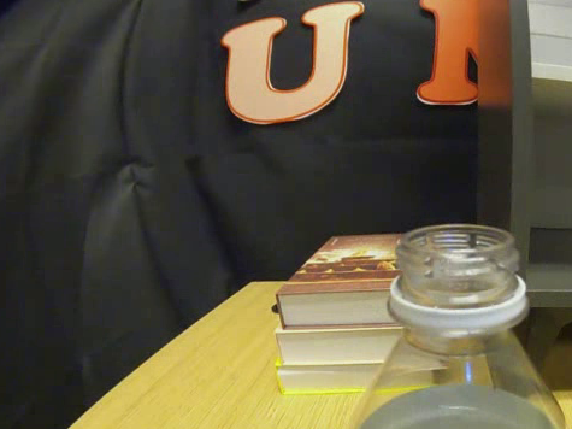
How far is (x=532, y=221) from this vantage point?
465 millimetres

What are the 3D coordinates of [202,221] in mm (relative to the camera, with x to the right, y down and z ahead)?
(-214, 10, 978)

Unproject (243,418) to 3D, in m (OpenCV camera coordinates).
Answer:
(-0.060, 0.224, 0.345)

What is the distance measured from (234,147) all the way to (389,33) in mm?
434

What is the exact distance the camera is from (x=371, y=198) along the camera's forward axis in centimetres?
75.5

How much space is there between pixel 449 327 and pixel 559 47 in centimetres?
61.2

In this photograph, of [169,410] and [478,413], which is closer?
[478,413]

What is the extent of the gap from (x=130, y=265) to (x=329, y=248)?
0.544 meters

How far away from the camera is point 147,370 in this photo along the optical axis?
0.487 meters

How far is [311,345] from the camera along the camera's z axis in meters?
0.369

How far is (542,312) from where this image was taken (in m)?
0.273

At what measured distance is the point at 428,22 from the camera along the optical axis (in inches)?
26.51

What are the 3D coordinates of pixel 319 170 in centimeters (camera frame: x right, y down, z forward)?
(6.5, -10.2, 80.1)

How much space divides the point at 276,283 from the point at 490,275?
0.786 metres

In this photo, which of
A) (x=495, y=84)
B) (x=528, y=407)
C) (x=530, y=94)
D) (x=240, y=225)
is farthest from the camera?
(x=240, y=225)

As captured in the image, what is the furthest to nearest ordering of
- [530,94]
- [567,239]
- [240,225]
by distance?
1. [240,225]
2. [567,239]
3. [530,94]

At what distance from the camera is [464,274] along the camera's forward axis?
7.8 centimetres

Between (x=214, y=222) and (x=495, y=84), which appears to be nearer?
(x=495, y=84)

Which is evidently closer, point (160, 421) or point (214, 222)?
point (160, 421)

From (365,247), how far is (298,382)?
9.21 inches

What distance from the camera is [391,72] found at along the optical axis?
714 millimetres

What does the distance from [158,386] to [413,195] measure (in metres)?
0.573

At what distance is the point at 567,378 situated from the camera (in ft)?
0.891
